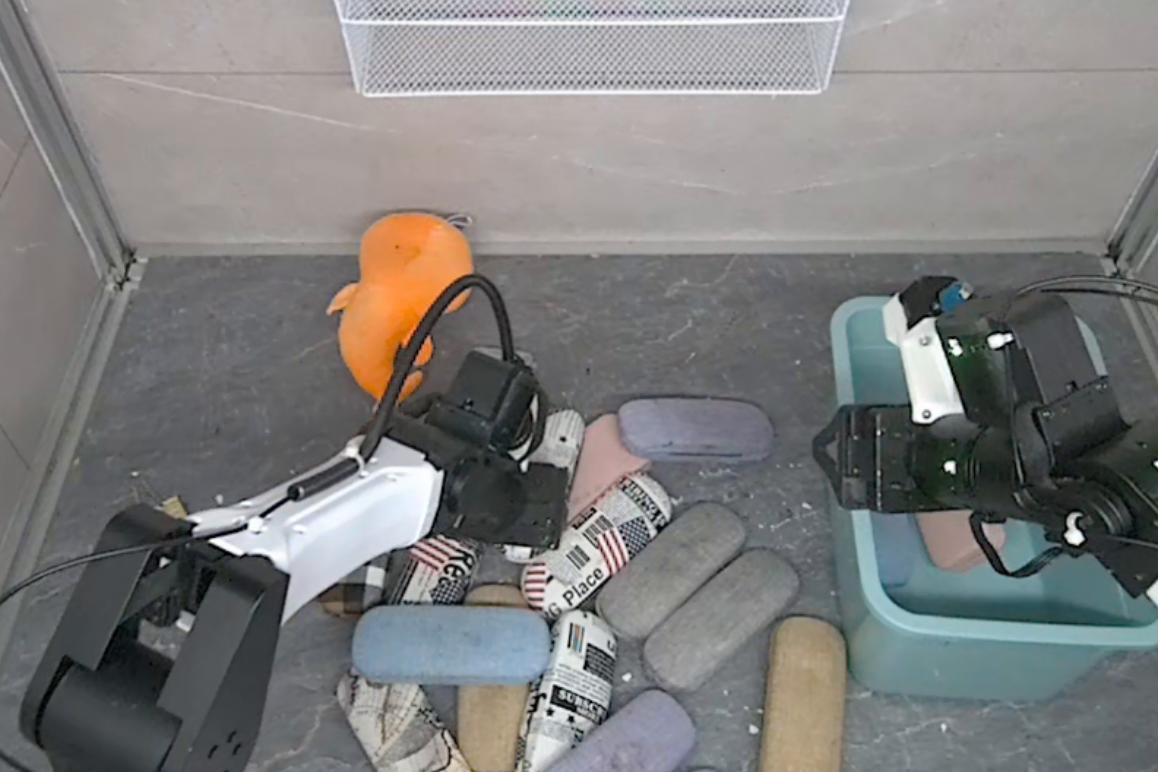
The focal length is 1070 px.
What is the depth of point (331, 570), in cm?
57.6
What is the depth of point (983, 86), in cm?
110.6
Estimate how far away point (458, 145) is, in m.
1.170
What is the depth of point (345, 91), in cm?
95.4
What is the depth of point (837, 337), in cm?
93.0
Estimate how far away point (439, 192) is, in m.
1.203
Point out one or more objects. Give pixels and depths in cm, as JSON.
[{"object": "white wire mesh basket", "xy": [432, 8], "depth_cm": 90.1}, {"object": "newspaper print case", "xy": [578, 690], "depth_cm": 85.9}, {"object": "grey fabric glasses case", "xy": [737, 606], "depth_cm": 91.6}]
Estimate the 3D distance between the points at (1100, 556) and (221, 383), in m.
0.869
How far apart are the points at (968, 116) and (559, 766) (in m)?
0.775
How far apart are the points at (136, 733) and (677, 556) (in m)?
0.546
